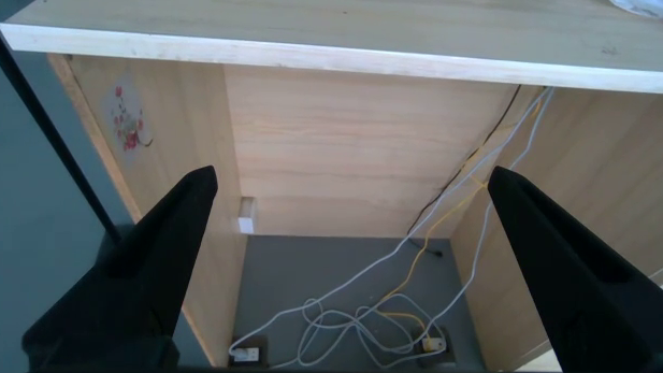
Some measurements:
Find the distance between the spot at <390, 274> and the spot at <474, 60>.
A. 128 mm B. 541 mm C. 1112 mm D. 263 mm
C.
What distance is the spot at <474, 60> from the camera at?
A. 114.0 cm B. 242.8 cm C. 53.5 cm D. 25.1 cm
D.
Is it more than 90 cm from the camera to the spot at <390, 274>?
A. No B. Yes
B.
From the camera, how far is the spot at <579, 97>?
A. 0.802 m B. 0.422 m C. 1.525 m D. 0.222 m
A.
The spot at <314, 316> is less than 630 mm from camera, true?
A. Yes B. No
B.
